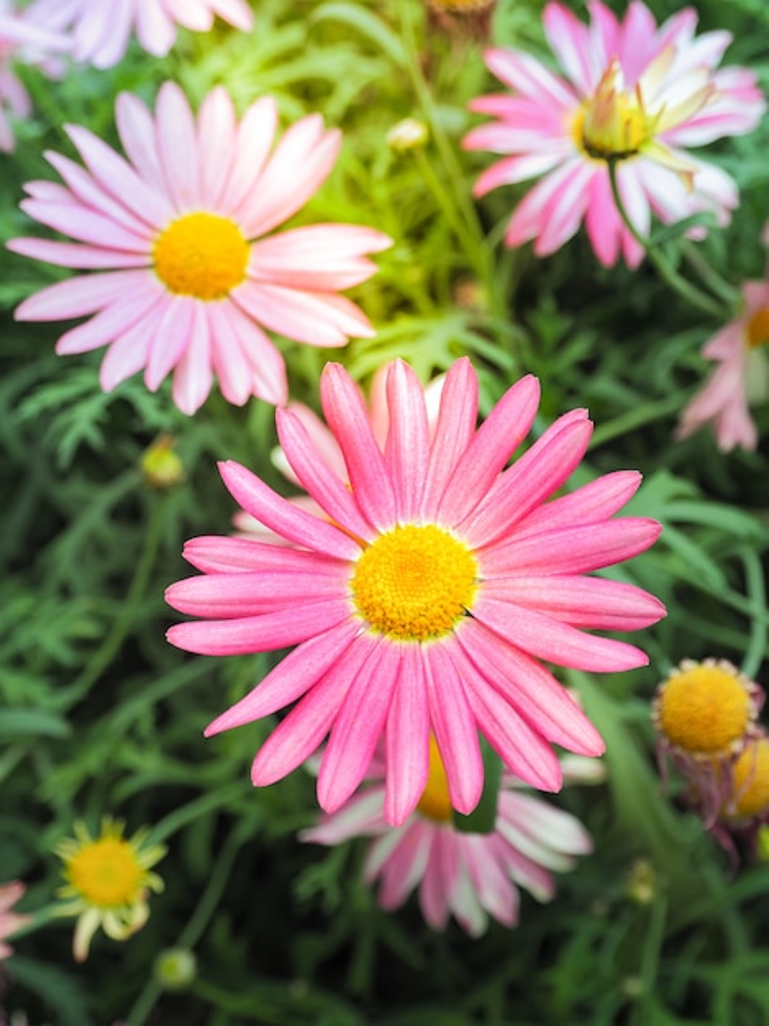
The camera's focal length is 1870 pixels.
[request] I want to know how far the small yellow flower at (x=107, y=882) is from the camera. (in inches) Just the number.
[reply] 11.2
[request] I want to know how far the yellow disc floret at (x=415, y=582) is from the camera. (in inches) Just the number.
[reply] 9.0
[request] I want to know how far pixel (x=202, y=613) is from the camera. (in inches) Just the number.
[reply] 8.4
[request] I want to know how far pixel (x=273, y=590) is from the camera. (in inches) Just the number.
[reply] 8.6
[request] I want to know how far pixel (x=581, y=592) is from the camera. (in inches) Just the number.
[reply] 8.4
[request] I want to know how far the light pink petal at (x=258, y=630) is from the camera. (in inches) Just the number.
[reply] 8.5
